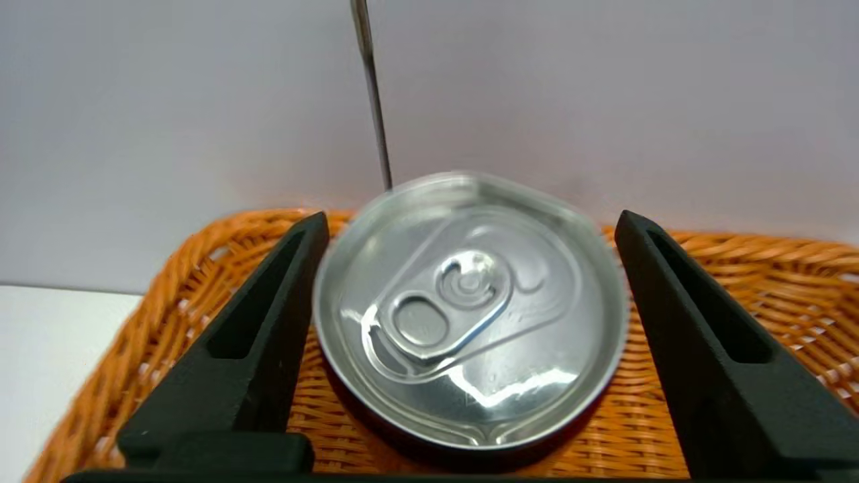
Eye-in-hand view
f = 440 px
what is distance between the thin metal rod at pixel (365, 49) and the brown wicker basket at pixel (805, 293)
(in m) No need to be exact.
0.19 m
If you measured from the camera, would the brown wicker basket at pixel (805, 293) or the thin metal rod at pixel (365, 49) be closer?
The thin metal rod
